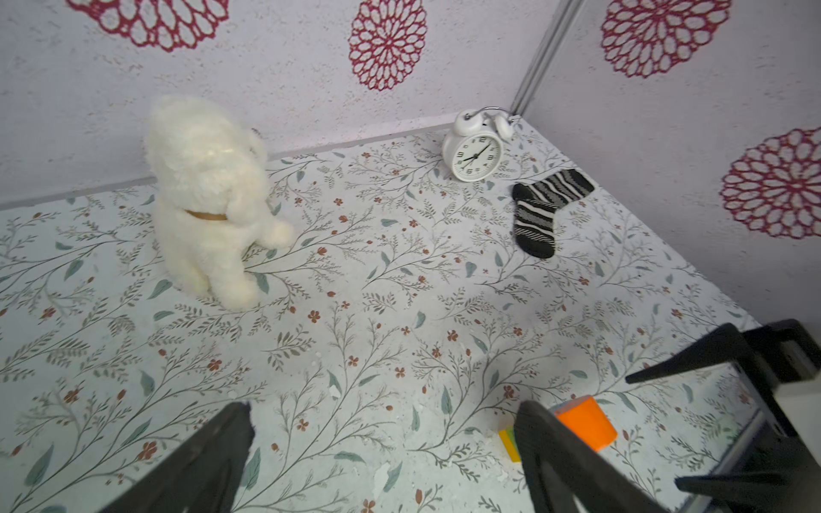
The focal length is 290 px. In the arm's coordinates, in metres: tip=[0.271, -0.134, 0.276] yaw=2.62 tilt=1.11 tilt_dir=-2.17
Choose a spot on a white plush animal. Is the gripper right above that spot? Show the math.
White plush animal: pixel (208, 200)
Going straight down, the gripper lands at: (352, 462)
Gap right in the picture: about -0.160 m
Gap up in the picture: about 0.187 m
Picture right, in the arm's axes = (cos(yaw), sin(yaw)) = (cos(2.62), sin(2.62)) = (-0.867, 0.498)
Picture up, in the arm's axes = (-sin(yaw), cos(yaw)) = (-0.498, -0.867)
Move = gap right * picture right + gap up * picture up = -0.160 * (-0.867, 0.498) + 0.187 * (-0.498, -0.867) = (0.046, -0.242) m
Goal = tip + move = (0.271, -0.134) + (0.046, -0.242) = (0.317, -0.376) m
Distance to move = sqrt(0.046^2 + (-0.242)^2) = 0.246 m
Lined up (within 0.02 m)? 0.246 >= 0.02, so no
